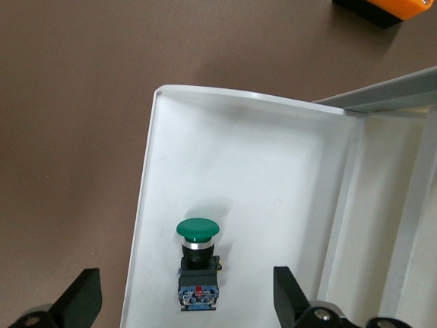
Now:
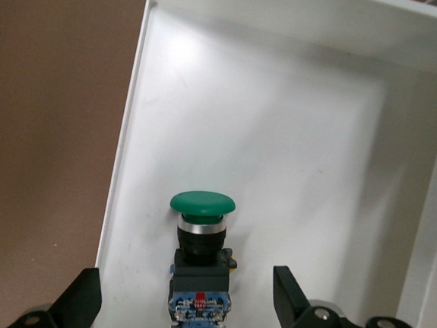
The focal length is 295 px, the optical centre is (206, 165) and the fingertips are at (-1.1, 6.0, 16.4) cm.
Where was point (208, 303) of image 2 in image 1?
[204, 292]
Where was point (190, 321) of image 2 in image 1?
[192, 305]
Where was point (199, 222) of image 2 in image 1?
[195, 242]
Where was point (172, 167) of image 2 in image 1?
[177, 203]
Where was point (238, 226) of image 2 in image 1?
[223, 240]
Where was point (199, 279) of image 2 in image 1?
[197, 277]
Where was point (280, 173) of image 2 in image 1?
[251, 203]
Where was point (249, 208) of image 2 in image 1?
[231, 227]
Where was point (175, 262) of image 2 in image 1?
[181, 266]
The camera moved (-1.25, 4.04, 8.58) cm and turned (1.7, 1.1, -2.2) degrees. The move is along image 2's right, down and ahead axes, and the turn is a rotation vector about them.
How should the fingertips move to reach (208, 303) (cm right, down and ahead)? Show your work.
Match in image 1: (204, 292)
Lens distortion: small
Without the rotation = (204, 292) rotated by (-1.7, -1.1, 2.2) degrees = (193, 302)
Shift in x = 193 - 208 = -15 px
Pixels from centre = 193 - 206 = -13 px
Depth = (focal length * move right - pixels from centre * move ahead) / shift = (295 * (-1.25) - (-13) * 8.58) / (-15) = (-368.75 - (-111.54)) / (-15) = -257.21 / (-15) = 17.1 cm
Right of the camera = (x - centre x) * depth / focal length = (208 - 206) * 17.1 / 295 = 0.1 cm
Down from the camera = (y - centre y) * depth / focal length = (303 - 165) * 17.1 / 295 = 8.0 cm
Offset = (right, down, depth) - fingertips = (0.1, 8.0, 17.1) - (-1.1, 6.0, 16.4) = (1.2, 2.0, 0.7) cm
Between the fingers? no
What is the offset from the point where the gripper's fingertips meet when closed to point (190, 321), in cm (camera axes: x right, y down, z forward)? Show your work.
Match in image 1: (192, 305)
Lens distortion: small, but the shift is too small to rely on once the turn is undone
Depth by eye: about 17.1 cm
Right of the camera = (x - centre x) * depth / focal length = (190 - 206) * 17.1 / 295 = -0.9 cm
Down from the camera = (y - centre y) * depth / focal length = (321 - 165) * 17.1 / 295 = 9.0 cm
Offset = (right, down, depth) - fingertips = (-0.9, 9.0, 17.1) - (-1.1, 6.0, 16.4) = (0.2, 3.0, 0.7) cm
Between the fingers? no
